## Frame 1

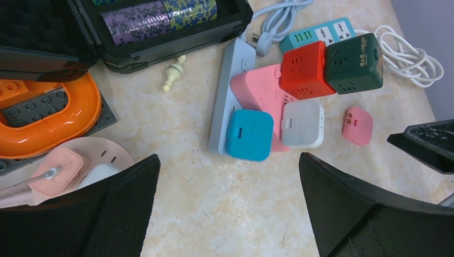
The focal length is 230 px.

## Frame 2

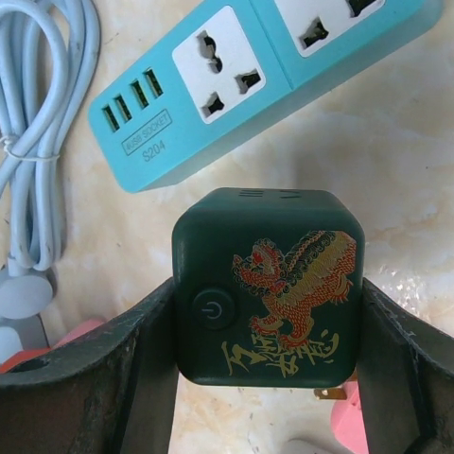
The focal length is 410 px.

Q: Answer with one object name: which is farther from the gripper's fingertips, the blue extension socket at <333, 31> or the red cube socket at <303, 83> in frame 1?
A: The blue extension socket
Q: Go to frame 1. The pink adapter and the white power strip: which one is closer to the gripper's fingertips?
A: The pink adapter
